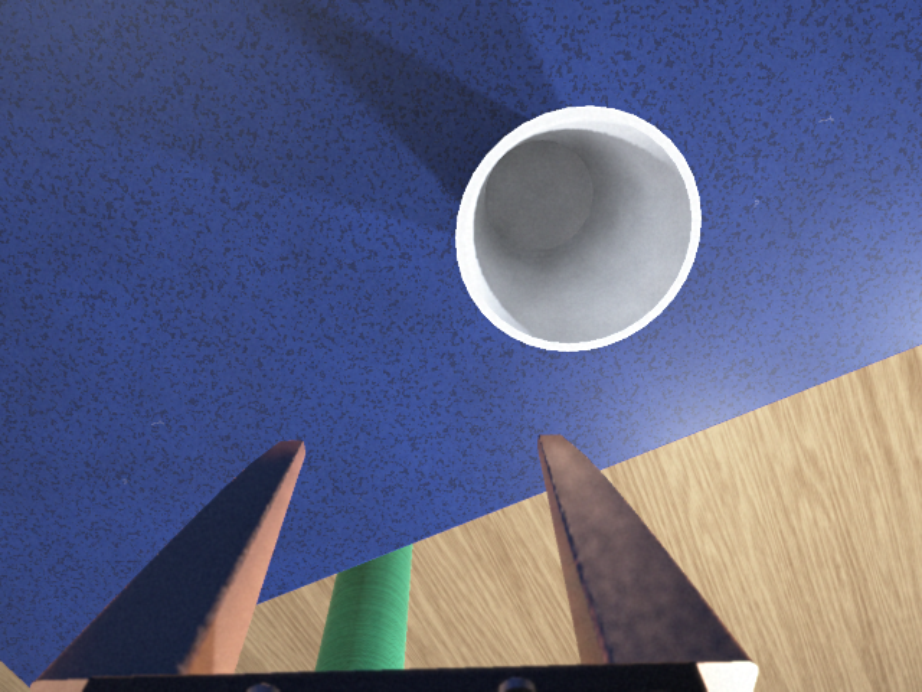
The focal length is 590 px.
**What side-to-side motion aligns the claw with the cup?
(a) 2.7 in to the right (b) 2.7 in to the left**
(a) 2.7 in to the right

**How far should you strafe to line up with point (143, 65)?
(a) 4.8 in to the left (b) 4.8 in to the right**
(a) 4.8 in to the left

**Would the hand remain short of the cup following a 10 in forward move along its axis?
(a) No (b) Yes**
(a) No

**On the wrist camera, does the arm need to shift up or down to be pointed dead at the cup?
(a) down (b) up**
(b) up

